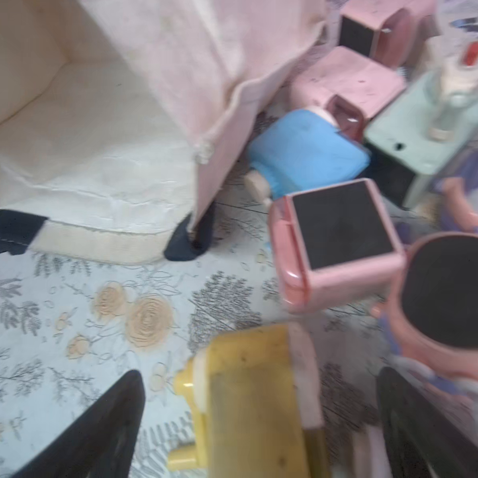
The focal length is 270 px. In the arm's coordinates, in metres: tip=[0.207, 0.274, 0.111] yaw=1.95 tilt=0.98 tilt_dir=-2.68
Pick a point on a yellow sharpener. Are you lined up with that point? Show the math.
Yellow sharpener: at (253, 405)
Spot straight below the gripper: (271, 391)
Error right in the picture: about -0.010 m
Error up in the picture: about -0.007 m
Picture right, in the arm's axes = (cos(yaw), sin(yaw)) = (cos(1.95), sin(1.95)) = (-0.370, 0.929)
Picture up, in the arm's axes = (-sin(yaw), cos(yaw)) = (-0.929, -0.370)
Move = error right * picture right + error up * picture up = -0.010 * (-0.370, 0.929) + (-0.007) * (-0.929, -0.370) = (0.010, -0.007) m
Goal = tip + move = (0.207, 0.274) + (0.010, -0.007) = (0.217, 0.267) m
Distance to move = sqrt(0.010^2 + (-0.007)^2) = 0.012 m
Lined up (within 0.02 m)? 0.012 < 0.02, so yes
